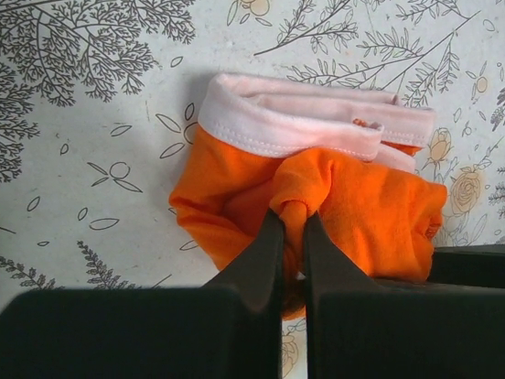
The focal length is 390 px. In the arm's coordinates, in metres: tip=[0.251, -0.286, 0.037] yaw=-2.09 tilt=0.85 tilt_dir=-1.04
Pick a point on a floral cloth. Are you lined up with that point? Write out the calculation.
Floral cloth: at (79, 33)
Spot straight below the gripper: (263, 195)
Error right in the image ≈ -0.067 m
Error up in the image ≈ 0.065 m
Image right, in the arm's axes = (cos(yaw), sin(yaw)) = (cos(-2.09), sin(-2.09)) = (-0.496, -0.868)
Image up, in the arm's axes = (-sin(yaw), cos(yaw)) = (0.868, -0.496)
Move = error right × image right + error up × image up = -0.067 × (-0.496, -0.868) + 0.065 × (0.868, -0.496) = (0.090, 0.026) m
New position = tip + move = (0.251, -0.286) + (0.090, 0.026) = (0.341, -0.260) m
Distance to move = √(0.090² + 0.026²) = 0.094 m
Lined up (within 0.02 m)? 0.094 ≥ 0.02, so no
